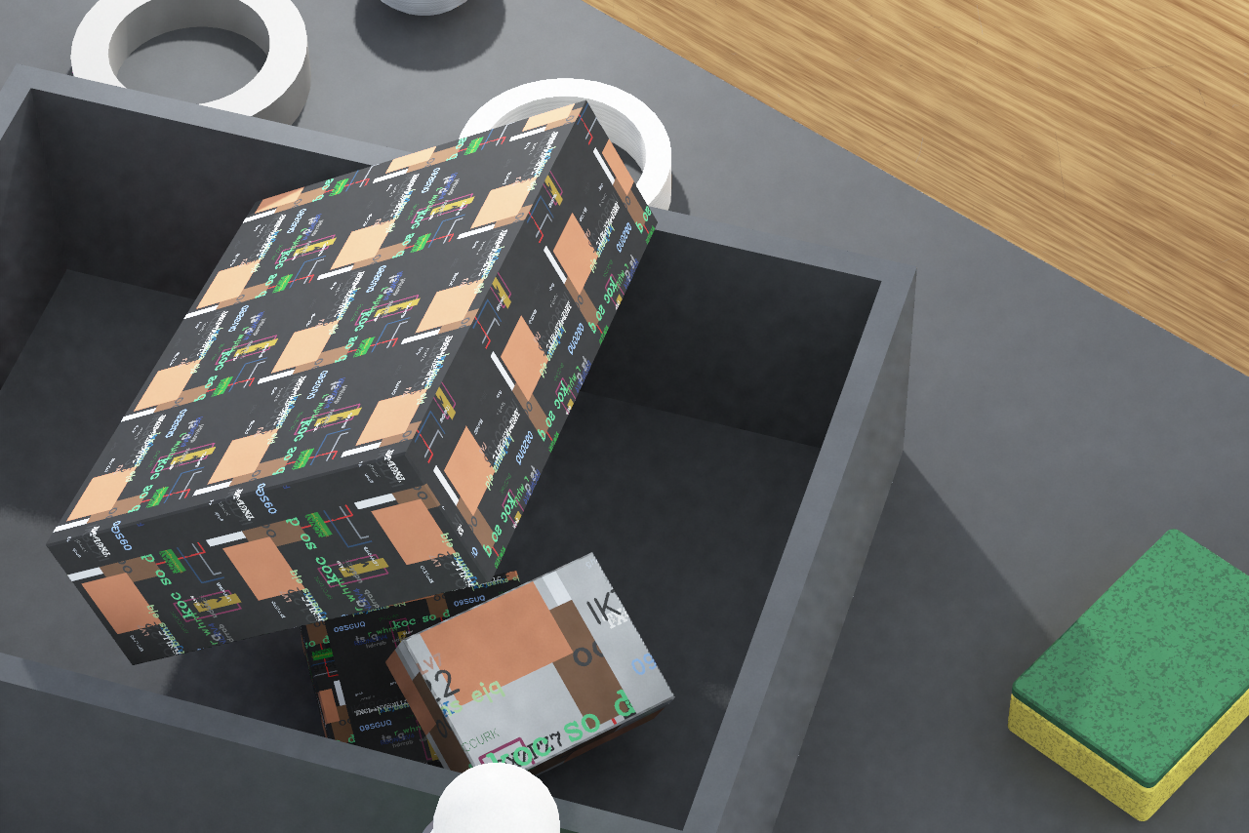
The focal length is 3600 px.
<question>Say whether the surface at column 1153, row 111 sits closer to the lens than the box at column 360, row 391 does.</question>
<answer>no</answer>
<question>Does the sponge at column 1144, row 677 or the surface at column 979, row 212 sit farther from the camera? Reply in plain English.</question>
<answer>The surface at column 979, row 212, by depth.</answer>
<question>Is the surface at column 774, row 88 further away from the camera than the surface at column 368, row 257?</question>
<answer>yes</answer>
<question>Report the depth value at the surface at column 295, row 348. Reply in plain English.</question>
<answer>Around 139 cm.</answer>
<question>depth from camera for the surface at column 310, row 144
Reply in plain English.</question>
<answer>Somewhere near 152 cm.</answer>
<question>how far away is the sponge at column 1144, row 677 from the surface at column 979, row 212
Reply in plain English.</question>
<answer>Just about 80 cm.</answer>
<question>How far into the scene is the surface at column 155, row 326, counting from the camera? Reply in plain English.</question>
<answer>161 cm.</answer>
